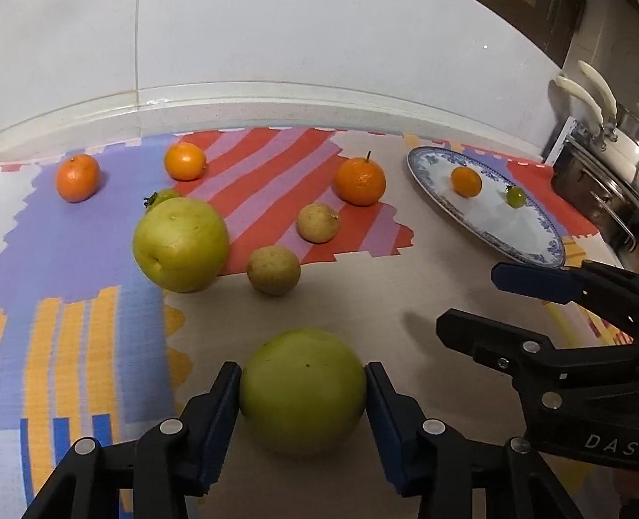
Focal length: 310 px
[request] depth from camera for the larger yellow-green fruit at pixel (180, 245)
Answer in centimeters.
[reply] The larger yellow-green fruit at pixel (180, 245) sits about 13 centimeters away.
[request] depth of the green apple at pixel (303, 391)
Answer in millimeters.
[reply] Estimated at 83 millimeters.
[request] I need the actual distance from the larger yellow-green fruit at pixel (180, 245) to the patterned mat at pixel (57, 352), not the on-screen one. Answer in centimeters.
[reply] It's about 9 centimeters.
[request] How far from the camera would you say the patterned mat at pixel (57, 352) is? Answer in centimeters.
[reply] Estimated at 11 centimeters.
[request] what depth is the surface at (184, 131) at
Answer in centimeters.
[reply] It's about 27 centimeters away.
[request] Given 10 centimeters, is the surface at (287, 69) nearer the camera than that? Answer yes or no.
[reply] No.
